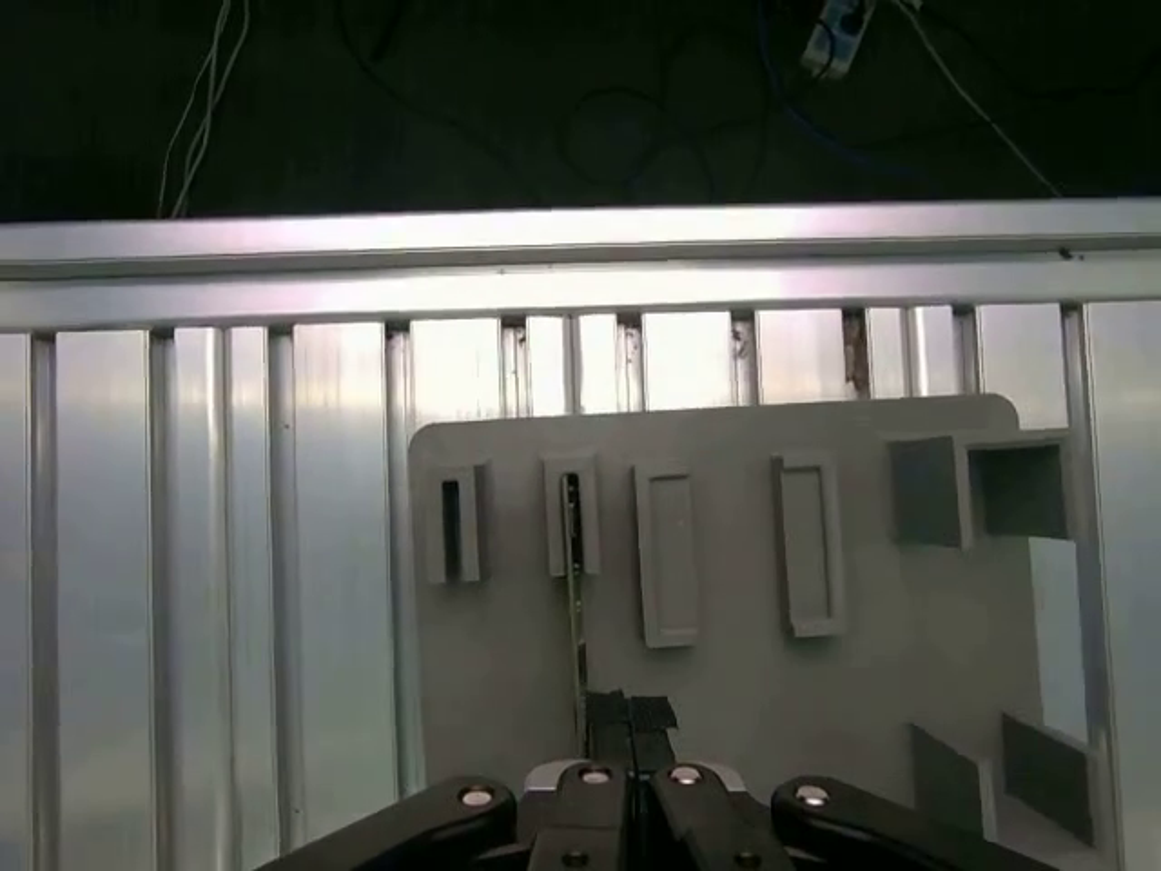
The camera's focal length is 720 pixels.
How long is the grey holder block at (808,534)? 5.8 centimeters
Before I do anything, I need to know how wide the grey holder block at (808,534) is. 1.9 centimeters
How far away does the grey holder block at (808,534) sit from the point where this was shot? 23.1 centimeters
